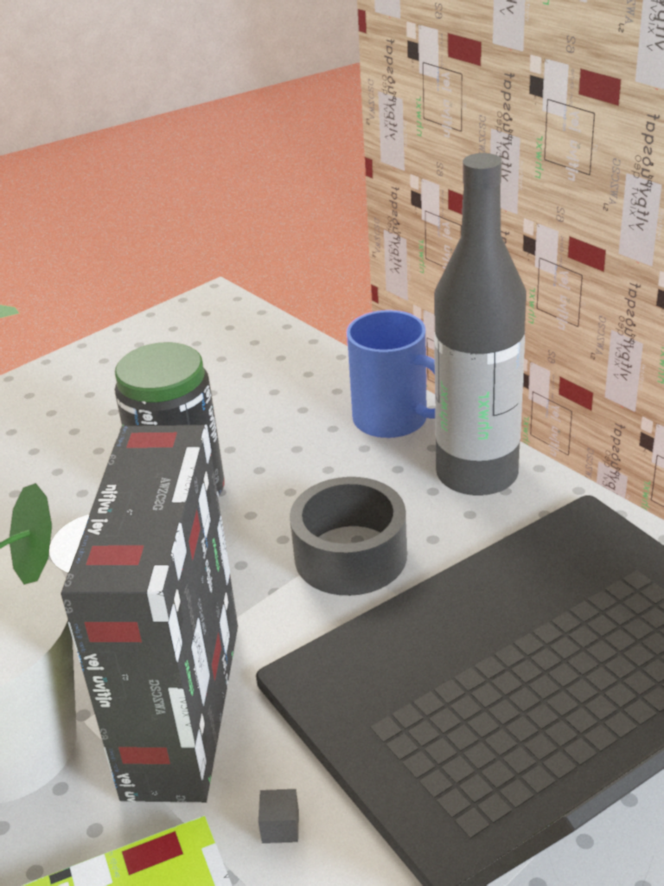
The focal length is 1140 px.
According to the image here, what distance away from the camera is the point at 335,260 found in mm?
2972

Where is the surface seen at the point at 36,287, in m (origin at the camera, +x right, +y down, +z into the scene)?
(-0.763, -0.401, 2.954)

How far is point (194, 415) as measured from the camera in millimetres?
972

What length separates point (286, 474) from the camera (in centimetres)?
106.8

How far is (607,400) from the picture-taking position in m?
1.333

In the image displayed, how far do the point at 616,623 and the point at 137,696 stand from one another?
1.230ft

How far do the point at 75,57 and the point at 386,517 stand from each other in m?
3.102

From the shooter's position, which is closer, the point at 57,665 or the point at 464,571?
the point at 57,665

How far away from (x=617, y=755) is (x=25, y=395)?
0.719 m

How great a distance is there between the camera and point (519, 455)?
1032mm

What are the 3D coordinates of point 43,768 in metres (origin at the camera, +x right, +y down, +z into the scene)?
(-0.199, 0.225, 0.791)

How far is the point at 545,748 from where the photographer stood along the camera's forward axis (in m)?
0.784

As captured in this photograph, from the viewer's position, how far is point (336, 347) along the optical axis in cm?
124.1

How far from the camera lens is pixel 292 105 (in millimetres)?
3887

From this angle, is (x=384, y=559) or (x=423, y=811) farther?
(x=384, y=559)

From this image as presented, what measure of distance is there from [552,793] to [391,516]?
0.930ft

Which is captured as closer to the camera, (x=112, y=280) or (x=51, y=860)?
(x=51, y=860)
